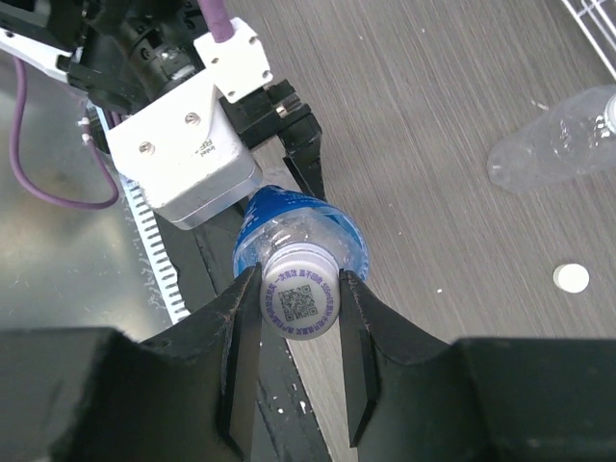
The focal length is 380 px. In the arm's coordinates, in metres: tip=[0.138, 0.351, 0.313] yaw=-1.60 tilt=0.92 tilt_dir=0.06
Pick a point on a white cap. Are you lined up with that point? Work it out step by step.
White cap: pixel (300, 289)
Where the gripper would land if lowered straight down: (302, 276)
Offset right in the image ~ 0.003 m
Offset up in the image ~ -0.002 m
Image right, in the arm's axes = (cos(yaw), sin(yaw)) = (cos(-1.60), sin(-1.60)) = (-0.029, -1.000)
Image up, in the arm's axes = (-sin(yaw), cos(yaw)) = (1.000, -0.029)
Move = offset right * image right + offset up * image up = 0.003 * (-0.029, -1.000) + (-0.002) * (1.000, -0.029) = (-0.002, -0.003) m
Goal = tip + move = (0.138, 0.351) + (-0.002, -0.003) = (0.136, 0.348) m
Distance to move = sqrt((-0.002)**2 + (-0.003)**2) = 0.004 m
Lined up (within 0.02 m)? 0.004 < 0.02, so yes
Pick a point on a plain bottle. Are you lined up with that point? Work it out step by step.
Plain bottle: pixel (570, 143)
Where the gripper would land if lowered straight down: (302, 276)
Offset right in the image ~ 0.179 m
Offset up in the image ~ 0.088 m
Image right, in the arm's axes = (cos(yaw), sin(yaw)) = (cos(-1.60), sin(-1.60)) = (-0.029, -1.000)
Image up, in the arm's axes = (-sin(yaw), cos(yaw)) = (1.000, -0.029)
Move = offset right * image right + offset up * image up = 0.179 * (-0.029, -1.000) + 0.088 * (1.000, -0.029) = (0.083, -0.182) m
Goal = tip + move = (0.138, 0.351) + (0.083, -0.182) = (0.221, 0.169) m
Distance to move = sqrt(0.083**2 + (-0.182)**2) = 0.200 m
Lined up (within 0.02 m)? 0.200 >= 0.02, so no
